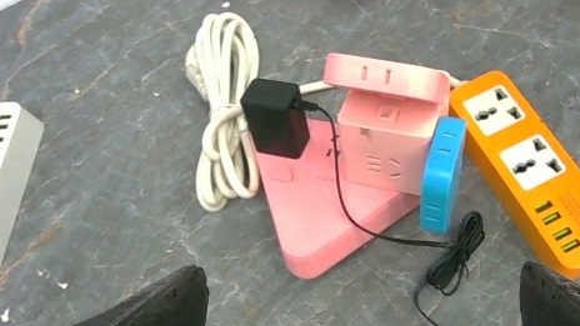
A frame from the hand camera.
**in the frame, does the pink socket block seen at (376, 124) sit left or right of the orange socket strip?**
Left.

**If the gripper were moved 40 cm forward, would its fingertips pass beyond the pink socket block seen at (376, 124)?**
Yes.

**To get the pink socket block seen at (376, 124) over to the black plug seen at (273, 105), would it have to go right or left in the image?**
Left.

**To get the pink socket block seen at (376, 124) to the orange socket strip, which way does it have to go in the frame: down or up?**
Down.

